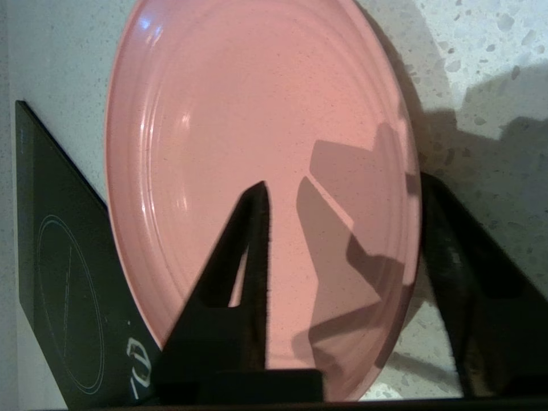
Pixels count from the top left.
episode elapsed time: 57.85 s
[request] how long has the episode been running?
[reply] The episode has been running for 57.85 s.
[request] Could you estimate how far the pink oval plate located at x=241, y=142 is from the camera?
[reply] Roughly 19 centimetres from the viewpoint.
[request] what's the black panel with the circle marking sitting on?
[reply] the speckled countertop
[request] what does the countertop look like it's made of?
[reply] It looks like speckled stone or a stone-like composite.
[request] Depth estimate for the spot at pixel x=275, y=75, please.
[reply] 16 centimetres, roughly.
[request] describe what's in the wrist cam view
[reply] A pink plate sits on a light speckled counter between dark gripper fingers, with a black panel bearing a circle outline and white handwritten marks off to the left.
